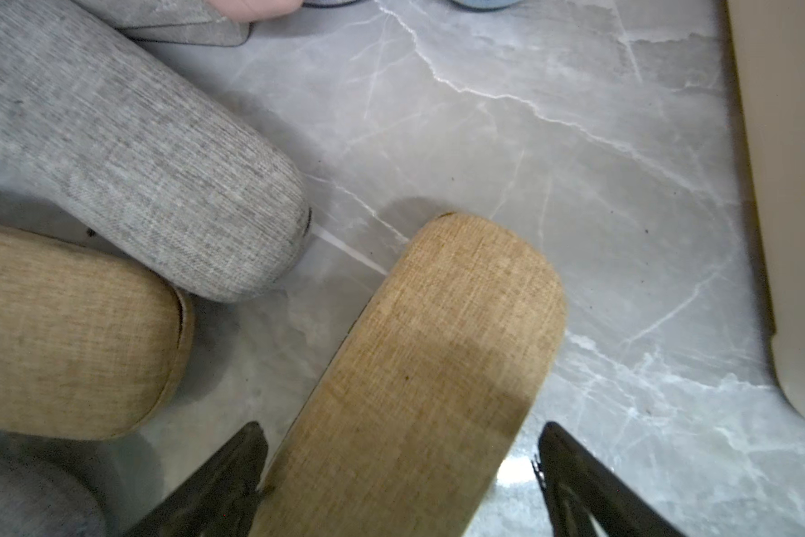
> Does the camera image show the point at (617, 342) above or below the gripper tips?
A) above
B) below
A
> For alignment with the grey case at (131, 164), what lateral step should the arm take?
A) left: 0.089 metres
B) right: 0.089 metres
A
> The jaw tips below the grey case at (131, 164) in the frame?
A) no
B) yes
B
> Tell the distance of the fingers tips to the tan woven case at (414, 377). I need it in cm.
2.0 centimetres
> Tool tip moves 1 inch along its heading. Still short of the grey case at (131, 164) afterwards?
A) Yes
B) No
A
